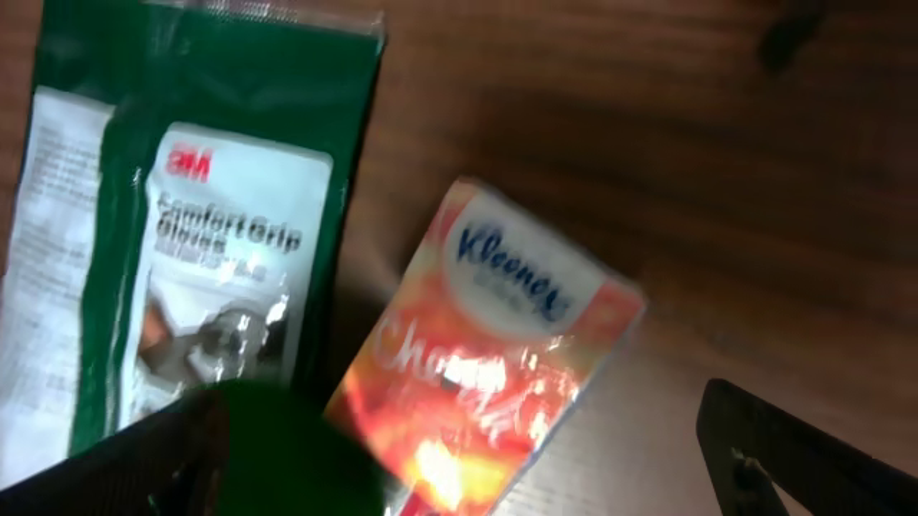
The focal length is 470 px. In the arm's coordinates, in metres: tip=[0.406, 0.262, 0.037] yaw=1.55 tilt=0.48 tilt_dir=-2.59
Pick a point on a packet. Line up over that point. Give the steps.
Packet: pixel (508, 317)
Where the gripper would land: (473, 399)
Offset right in the picture: about 0.008 m
Offset up in the picture: about 0.020 m
Picture right, in the arm's axes = (cos(yaw), sin(yaw)) = (cos(1.55), sin(1.55)) = (0.021, 1.000)
Picture up, in the arm's axes = (-sin(yaw), cos(yaw)) = (-1.000, 0.021)
Move = offset right * picture right + offset up * picture up = 0.008 * (0.021, 1.000) + 0.020 * (-1.000, 0.021) = (-0.020, 0.008) m
Target = tip + move = (0.406, 0.262) + (-0.020, 0.008) = (0.386, 0.270) m
Distance to move = sqrt((-0.020)^2 + 0.008^2) = 0.022 m
Already lined up (within 0.02 m)? 0.022 >= 0.02, so no
